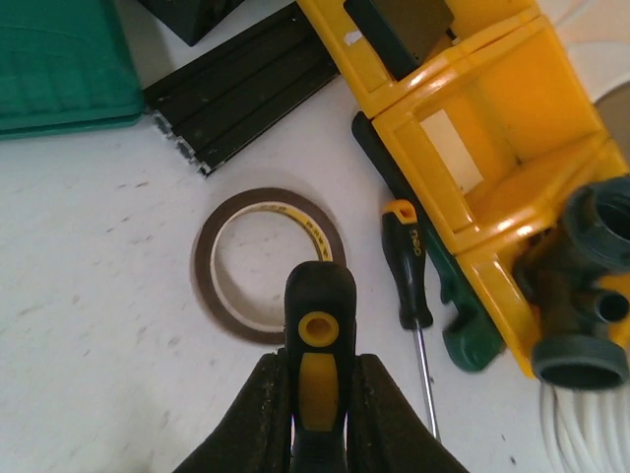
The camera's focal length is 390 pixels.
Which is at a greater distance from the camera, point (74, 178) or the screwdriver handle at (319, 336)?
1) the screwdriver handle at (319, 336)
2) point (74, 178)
2
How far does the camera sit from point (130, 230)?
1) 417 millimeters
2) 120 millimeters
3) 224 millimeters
3
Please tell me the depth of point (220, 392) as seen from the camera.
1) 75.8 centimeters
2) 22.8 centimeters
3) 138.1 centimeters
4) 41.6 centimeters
2
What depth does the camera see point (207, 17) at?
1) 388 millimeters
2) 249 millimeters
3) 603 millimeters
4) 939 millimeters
2
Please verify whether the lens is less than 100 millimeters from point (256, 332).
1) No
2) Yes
1
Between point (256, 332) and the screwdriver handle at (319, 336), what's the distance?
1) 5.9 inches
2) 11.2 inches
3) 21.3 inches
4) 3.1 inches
1
